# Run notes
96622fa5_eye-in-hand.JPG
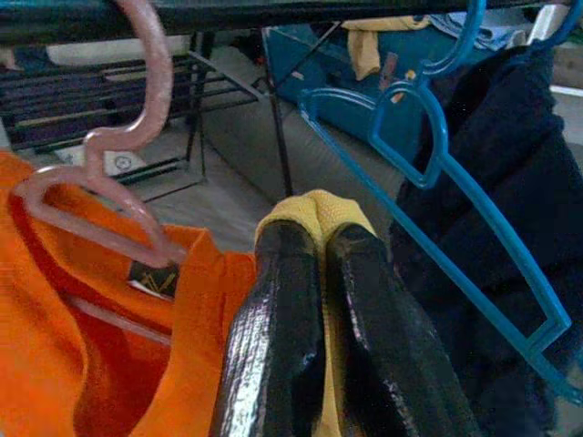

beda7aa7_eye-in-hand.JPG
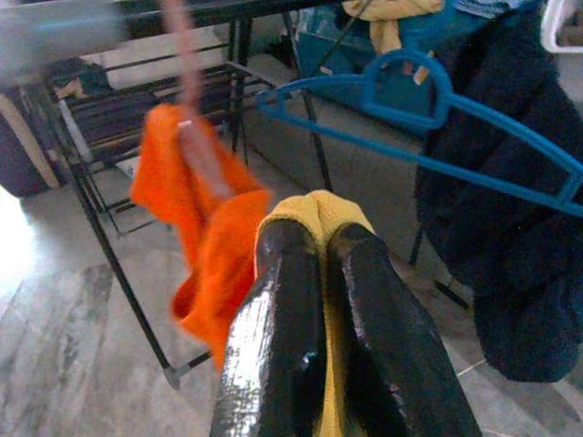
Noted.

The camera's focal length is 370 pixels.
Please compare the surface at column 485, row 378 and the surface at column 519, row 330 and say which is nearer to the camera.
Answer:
surface at column 519, row 330
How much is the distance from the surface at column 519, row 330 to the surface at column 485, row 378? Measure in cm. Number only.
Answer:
51.1
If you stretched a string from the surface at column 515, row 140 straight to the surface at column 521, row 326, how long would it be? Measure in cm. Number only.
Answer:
21.8
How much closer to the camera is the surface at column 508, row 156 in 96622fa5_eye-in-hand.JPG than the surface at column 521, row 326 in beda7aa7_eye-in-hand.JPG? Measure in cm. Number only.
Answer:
8.8
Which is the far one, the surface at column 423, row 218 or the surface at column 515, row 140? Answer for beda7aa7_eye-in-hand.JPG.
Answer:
surface at column 423, row 218
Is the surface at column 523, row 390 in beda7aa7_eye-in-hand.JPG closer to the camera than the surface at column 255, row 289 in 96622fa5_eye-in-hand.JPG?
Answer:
no
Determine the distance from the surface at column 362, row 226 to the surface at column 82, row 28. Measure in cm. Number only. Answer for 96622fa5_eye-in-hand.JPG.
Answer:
9.8
